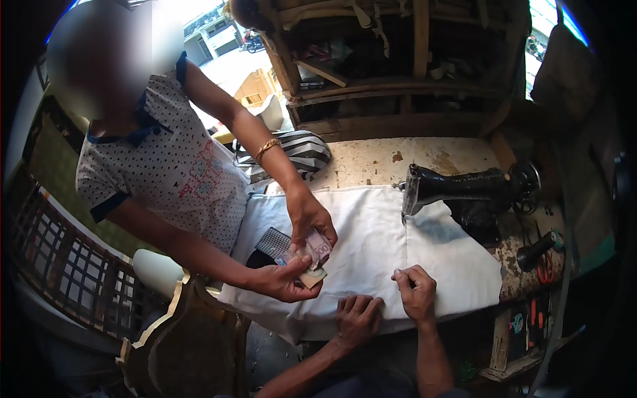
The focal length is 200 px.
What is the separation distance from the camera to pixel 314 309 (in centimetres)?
42.6

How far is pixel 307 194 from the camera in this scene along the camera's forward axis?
328mm

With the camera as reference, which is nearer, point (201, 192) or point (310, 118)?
point (201, 192)

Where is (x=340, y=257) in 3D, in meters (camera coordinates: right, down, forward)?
(0.059, 0.132, 0.485)

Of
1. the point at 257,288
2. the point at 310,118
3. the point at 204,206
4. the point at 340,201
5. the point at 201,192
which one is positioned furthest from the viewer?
the point at 310,118

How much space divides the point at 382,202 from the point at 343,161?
0.682 feet

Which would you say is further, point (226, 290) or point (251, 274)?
point (226, 290)

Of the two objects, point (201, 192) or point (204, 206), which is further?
point (204, 206)

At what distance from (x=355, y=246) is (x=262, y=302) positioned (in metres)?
0.278

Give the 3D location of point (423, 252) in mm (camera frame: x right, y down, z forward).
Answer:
(259, 117, 434)

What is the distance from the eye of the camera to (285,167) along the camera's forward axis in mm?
336

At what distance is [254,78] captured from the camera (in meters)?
2.449

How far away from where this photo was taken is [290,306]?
43.5 cm

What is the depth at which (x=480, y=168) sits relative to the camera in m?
0.500

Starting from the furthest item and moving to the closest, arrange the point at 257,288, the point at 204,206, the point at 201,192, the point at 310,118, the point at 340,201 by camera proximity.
the point at 310,118 > the point at 340,201 > the point at 204,206 > the point at 201,192 > the point at 257,288

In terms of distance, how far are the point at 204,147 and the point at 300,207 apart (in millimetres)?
271

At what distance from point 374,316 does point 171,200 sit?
49.1cm

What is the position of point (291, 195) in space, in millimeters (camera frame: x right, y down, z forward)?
(-40, -14, 328)

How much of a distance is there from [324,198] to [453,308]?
45.6cm

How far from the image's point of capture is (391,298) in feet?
1.309

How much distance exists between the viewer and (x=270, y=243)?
541mm

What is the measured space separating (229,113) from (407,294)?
0.513 meters

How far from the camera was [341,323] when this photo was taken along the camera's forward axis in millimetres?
374
